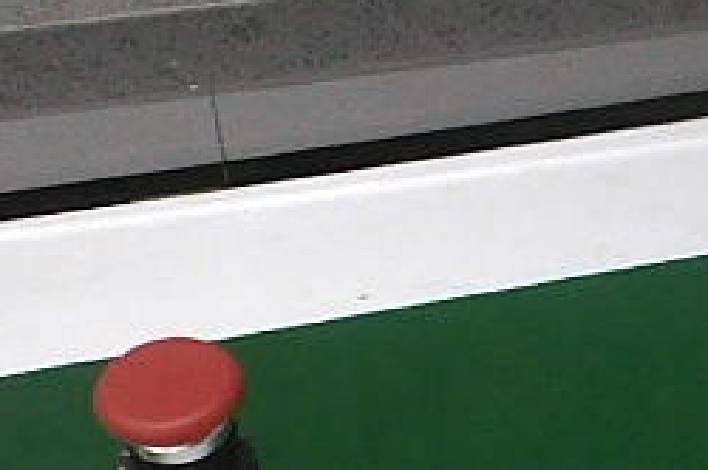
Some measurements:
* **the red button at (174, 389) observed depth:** 14 inches
